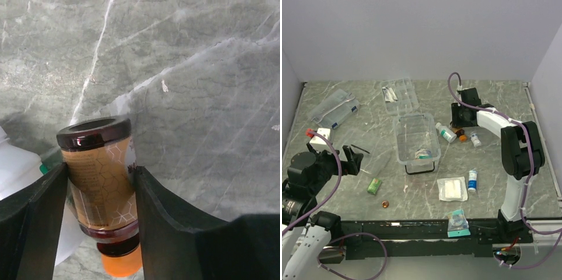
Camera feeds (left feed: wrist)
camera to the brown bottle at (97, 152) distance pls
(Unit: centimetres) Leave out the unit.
13.2
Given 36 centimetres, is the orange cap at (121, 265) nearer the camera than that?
yes
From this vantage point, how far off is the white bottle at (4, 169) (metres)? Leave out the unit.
0.139
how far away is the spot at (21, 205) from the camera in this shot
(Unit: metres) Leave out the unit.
0.081
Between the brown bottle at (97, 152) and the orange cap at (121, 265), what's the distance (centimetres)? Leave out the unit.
7.5
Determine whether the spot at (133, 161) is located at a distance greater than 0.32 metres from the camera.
no
